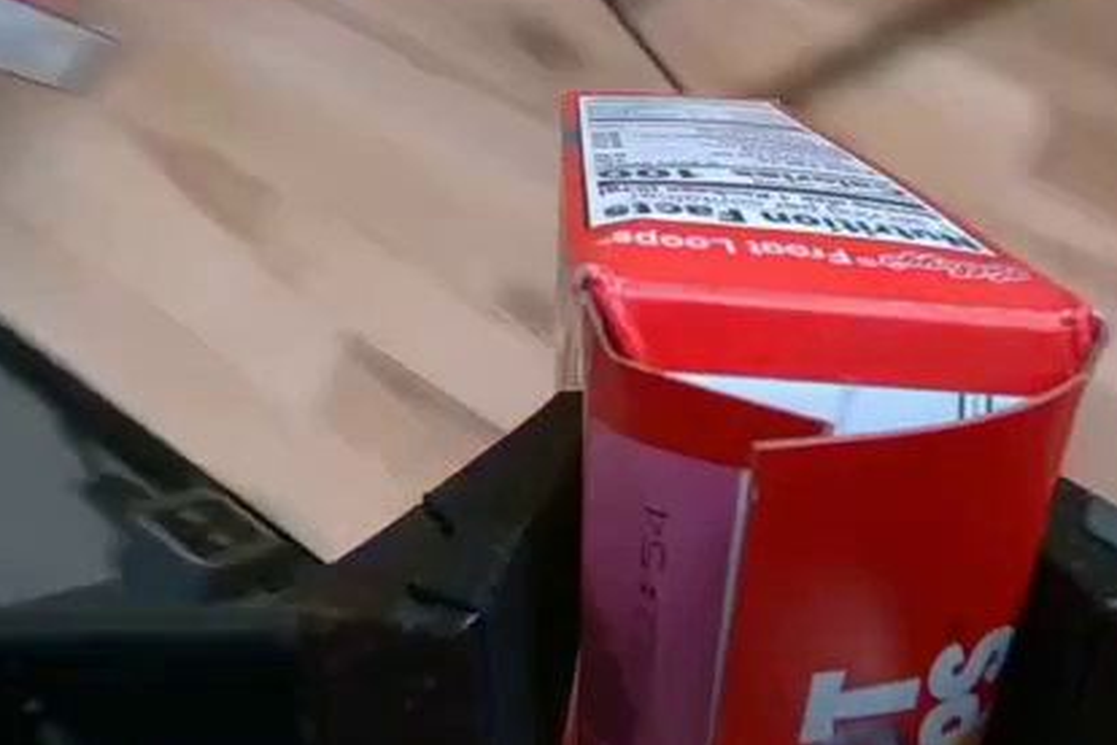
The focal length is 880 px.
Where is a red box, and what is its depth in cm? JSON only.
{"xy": [829, 354], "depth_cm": 5.9}
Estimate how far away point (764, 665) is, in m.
0.062
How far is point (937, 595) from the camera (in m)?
0.062
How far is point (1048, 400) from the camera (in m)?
0.060
